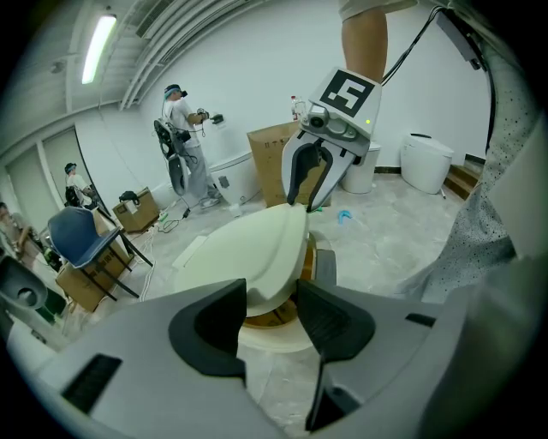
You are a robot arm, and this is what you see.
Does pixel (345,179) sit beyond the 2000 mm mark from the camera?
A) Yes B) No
B)
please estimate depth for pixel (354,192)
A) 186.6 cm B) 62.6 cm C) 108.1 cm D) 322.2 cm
C)
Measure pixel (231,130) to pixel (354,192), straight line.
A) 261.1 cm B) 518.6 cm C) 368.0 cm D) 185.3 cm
D)
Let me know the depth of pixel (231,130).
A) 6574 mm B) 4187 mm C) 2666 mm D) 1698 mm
D)
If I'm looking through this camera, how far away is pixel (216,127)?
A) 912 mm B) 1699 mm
B)
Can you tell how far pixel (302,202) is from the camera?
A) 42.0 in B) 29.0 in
A)
